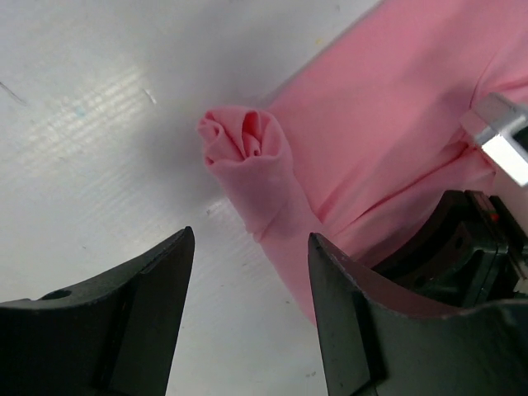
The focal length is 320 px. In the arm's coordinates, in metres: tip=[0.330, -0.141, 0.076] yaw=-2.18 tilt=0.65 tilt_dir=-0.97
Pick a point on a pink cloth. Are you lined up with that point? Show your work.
Pink cloth: pixel (351, 158)
Going straight down, the gripper lands at: (232, 206)
Error right in the image ≈ 0.085 m
Error up in the image ≈ 0.024 m
Image right, in the arm's axes = (cos(yaw), sin(yaw)) = (cos(-2.18), sin(-2.18)) = (-0.572, -0.820)
Image up, in the arm's axes = (-sin(yaw), cos(yaw)) = (0.820, -0.572)
Move = error right * image right + error up * image up = 0.085 * (-0.572, -0.820) + 0.024 * (0.820, -0.572) = (-0.029, -0.083) m
Goal = tip + move = (0.330, -0.141) + (-0.029, -0.083) = (0.301, -0.224) m
Distance to move = sqrt((-0.029)^2 + (-0.083)^2) = 0.088 m
Lined up (within 0.02 m)? 0.088 >= 0.02, so no
